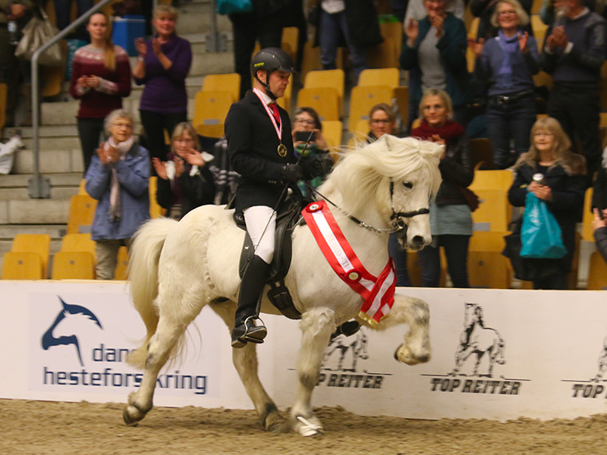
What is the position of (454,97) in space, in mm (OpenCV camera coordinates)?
(1560, -1341, 16491)

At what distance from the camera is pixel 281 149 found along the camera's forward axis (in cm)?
1044

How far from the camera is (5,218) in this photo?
1944 cm

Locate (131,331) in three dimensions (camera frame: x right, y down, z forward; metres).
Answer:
(-1.39, 0.85, 13.03)

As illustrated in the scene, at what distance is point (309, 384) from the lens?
33.2 feet

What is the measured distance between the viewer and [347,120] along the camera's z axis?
18744 millimetres

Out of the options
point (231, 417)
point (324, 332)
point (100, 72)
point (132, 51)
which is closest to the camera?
point (324, 332)

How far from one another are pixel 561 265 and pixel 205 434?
11.5ft

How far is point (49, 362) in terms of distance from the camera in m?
13.3

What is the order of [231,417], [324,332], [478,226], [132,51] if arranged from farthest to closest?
[132,51] → [478,226] → [231,417] → [324,332]

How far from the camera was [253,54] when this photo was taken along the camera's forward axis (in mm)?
19654

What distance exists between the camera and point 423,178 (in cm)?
950

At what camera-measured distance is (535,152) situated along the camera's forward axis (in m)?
13.0

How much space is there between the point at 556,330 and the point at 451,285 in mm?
2755

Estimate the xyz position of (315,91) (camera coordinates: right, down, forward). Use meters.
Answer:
(0.13, -1.52, 17.91)

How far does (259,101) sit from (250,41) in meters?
8.43

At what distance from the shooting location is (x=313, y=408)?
12133 millimetres

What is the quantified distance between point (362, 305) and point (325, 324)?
25 cm

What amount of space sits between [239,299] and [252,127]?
3.74 feet

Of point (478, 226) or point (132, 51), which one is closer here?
point (478, 226)

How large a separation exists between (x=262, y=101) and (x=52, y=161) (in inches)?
409

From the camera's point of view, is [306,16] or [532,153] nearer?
[532,153]

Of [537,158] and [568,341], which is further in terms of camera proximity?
[537,158]
